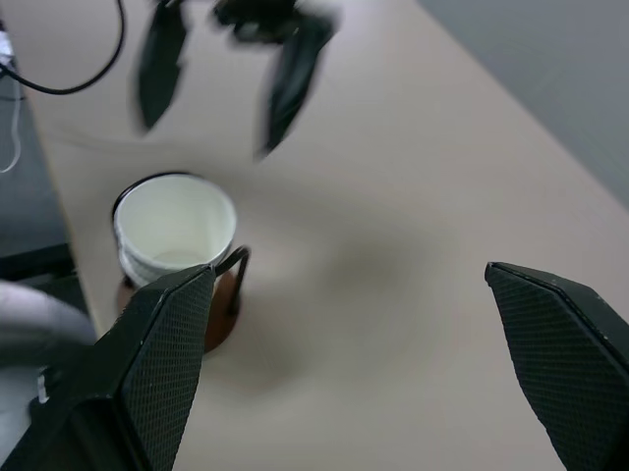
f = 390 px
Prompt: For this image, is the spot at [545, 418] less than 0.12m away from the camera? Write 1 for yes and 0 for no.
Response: 1

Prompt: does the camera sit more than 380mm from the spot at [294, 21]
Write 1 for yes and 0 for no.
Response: 0

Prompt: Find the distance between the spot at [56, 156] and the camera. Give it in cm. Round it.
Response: Maybe 39cm.

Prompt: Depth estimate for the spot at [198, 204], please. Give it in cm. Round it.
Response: The depth is 28cm.

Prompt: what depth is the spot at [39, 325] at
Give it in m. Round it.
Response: 0.54m, roughly.

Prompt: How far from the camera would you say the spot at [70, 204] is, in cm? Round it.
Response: It's roughly 37cm from the lens.

